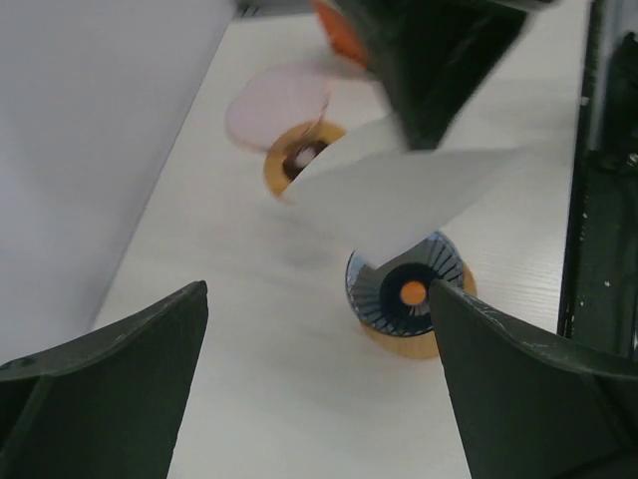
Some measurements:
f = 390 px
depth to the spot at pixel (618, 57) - 535 mm
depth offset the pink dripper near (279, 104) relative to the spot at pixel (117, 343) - 650 mm
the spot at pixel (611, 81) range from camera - 544 mm
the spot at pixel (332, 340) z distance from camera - 539 mm
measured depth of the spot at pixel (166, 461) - 111 mm
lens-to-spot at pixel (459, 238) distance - 538 mm
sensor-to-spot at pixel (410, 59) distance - 167 mm
